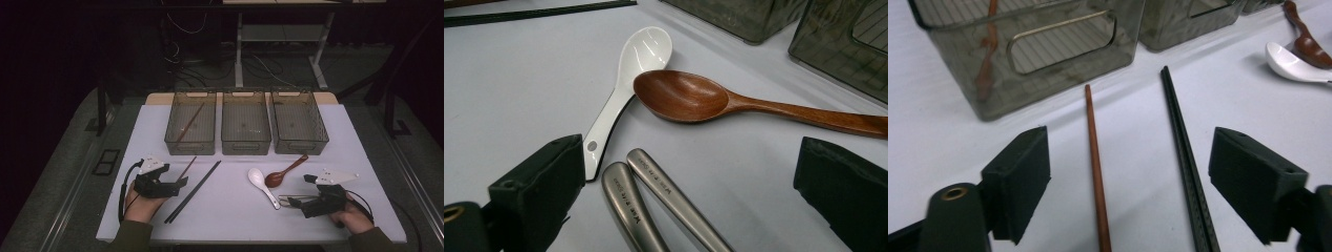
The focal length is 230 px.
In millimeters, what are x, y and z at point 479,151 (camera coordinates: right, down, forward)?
(-128, 18, 155)

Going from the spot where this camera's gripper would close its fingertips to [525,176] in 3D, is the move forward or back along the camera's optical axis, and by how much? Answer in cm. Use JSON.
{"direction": "back", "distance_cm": 5.7}

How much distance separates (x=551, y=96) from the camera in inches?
7.21

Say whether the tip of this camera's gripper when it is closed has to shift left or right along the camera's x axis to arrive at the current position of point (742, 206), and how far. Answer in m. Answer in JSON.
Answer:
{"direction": "right", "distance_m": 0.031}

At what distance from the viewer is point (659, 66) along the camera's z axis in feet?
0.570

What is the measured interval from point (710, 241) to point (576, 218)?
0.233ft

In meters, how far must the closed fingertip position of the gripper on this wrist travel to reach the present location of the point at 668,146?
0.034

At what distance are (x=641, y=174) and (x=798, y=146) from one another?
96 mm

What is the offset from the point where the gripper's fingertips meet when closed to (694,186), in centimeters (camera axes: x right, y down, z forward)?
(0.8, 2.7, 1.6)

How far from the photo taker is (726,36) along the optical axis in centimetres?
21.5

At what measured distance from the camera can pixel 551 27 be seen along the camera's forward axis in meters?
0.253

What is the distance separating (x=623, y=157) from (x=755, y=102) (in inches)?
3.62

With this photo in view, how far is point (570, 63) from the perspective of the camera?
0.209 metres

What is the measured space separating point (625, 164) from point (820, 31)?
16.1cm

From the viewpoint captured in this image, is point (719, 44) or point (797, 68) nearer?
point (797, 68)

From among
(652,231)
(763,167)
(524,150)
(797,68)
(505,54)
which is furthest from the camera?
(505,54)

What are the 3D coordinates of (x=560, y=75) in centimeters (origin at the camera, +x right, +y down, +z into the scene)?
(-9.2, -4.4, 19.9)

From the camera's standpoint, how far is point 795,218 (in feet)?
0.372

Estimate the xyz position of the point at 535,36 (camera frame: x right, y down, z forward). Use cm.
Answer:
(-14.1, -9.7, 24.6)

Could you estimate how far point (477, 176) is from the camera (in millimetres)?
143

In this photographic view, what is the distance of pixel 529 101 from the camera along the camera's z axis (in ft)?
0.598

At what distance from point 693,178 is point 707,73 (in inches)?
3.65

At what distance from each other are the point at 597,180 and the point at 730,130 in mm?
89

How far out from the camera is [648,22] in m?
0.242

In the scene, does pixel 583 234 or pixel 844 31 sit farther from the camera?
pixel 844 31

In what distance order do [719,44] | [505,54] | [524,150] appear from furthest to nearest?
1. [505,54]
2. [719,44]
3. [524,150]

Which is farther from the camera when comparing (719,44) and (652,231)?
(719,44)
